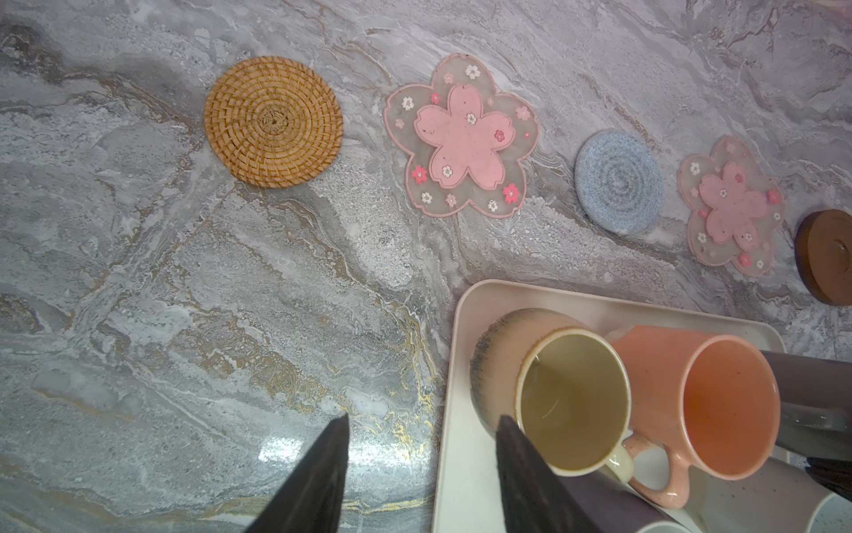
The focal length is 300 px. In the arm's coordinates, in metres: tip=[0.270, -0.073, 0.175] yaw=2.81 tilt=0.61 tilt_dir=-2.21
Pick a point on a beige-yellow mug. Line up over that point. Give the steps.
Beige-yellow mug: at (571, 392)
Where the gripper would land: (379, 347)
Error right in the image ≈ 0.145 m
Error up in the image ≈ -0.031 m
Image right, in the arm's axes = (cos(yaw), sin(yaw)) = (cos(2.81), sin(2.81)) = (-0.946, 0.326)
Image up, in the arm's axes = (-sin(yaw), cos(yaw)) = (-0.326, -0.946)
Move = error right * image right + error up * image up = 0.145 * (-0.946, 0.326) + (-0.031) * (-0.326, -0.946) = (-0.127, 0.077) m
New position = tip + move = (0.270, -0.073) + (-0.127, 0.077) = (0.143, 0.004) m
Distance to move = sqrt((-0.127)^2 + 0.077^2) = 0.149 m
Lined up already (within 0.02 m)? 0.149 >= 0.02, so no
